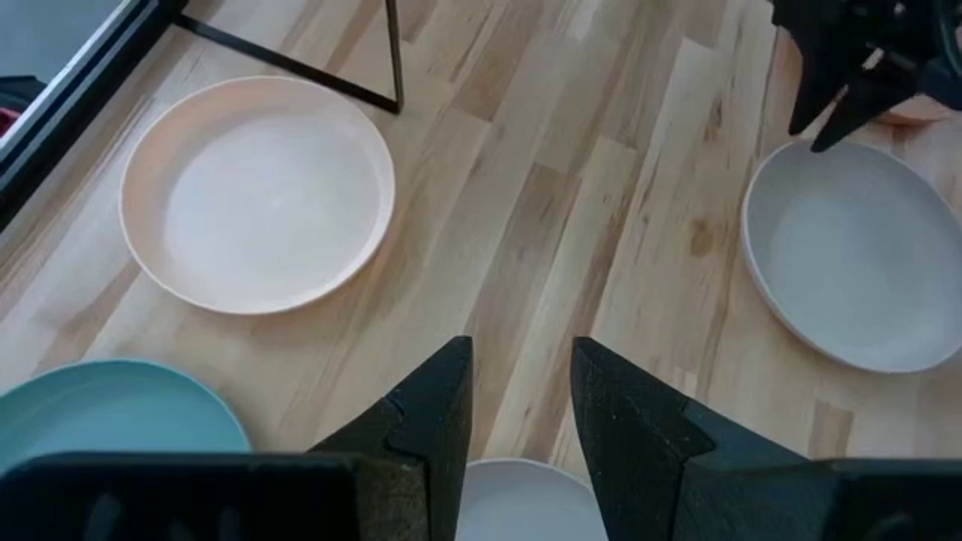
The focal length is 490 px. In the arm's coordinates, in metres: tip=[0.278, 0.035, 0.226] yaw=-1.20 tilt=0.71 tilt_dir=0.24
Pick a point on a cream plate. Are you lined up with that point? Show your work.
Cream plate: pixel (850, 226)
Where the gripper would land if lowered vertically: (460, 425)
Error right in the image ≈ 0.339 m
Error up in the image ≈ 0.169 m
Image right, in the arm's axes = (cos(yaw), sin(yaw)) = (cos(-1.20), sin(-1.20)) = (0.362, -0.932)
Image up, in the arm's axes = (-sin(yaw), cos(yaw)) = (0.932, 0.362)
Move = error right · image right + error up · image up = 0.339 · (0.362, -0.932) + 0.169 · (0.932, 0.362) = (0.280, -0.255) m
Goal = tip + move = (0.278, 0.035) + (0.280, -0.255) = (0.558, -0.220) m
Distance to move = √(0.280² + (-0.255)²) = 0.379 m
Lined up (within 0.02 m)? 0.379 ≥ 0.02, so no
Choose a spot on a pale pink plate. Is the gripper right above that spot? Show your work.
Pale pink plate: pixel (259, 188)
Where the gripper would land if lowered vertically: (460, 425)
Error right in the image ≈ -0.156 m
Error up in the image ≈ 0.168 m
Image right, in the arm's axes = (cos(yaw), sin(yaw)) = (cos(-1.20), sin(-1.20)) = (0.362, -0.932)
Image up, in the arm's axes = (-sin(yaw), cos(yaw)) = (0.932, 0.362)
Move = error right · image right + error up · image up = -0.156 · (0.362, -0.932) + 0.168 · (0.932, 0.362) = (0.100, 0.206) m
Goal = tip + move = (0.278, 0.035) + (0.100, 0.206) = (0.378, 0.241) m
Distance to move = √(0.100² + 0.206²) = 0.229 m
Lined up (within 0.02 m)? 0.229 ≥ 0.02, so no
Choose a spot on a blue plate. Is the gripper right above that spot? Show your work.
Blue plate: pixel (101, 404)
Where the gripper would land if lowered vertically: (460, 425)
Error right in the image ≈ -0.228 m
Error up in the image ≈ 0.008 m
Image right, in the arm's axes = (cos(yaw), sin(yaw)) = (cos(-1.20), sin(-1.20)) = (0.362, -0.932)
Image up, in the arm's axes = (-sin(yaw), cos(yaw)) = (0.932, 0.362)
Move = error right · image right + error up · image up = -0.228 · (0.362, -0.932) + 0.008 · (0.932, 0.362) = (-0.075, 0.215) m
Goal = tip + move = (0.278, 0.035) + (-0.075, 0.215) = (0.203, 0.250) m
Distance to move = √((-0.075)² + 0.215²) = 0.228 m
Lined up (within 0.02 m)? 0.228 ≥ 0.02, so no
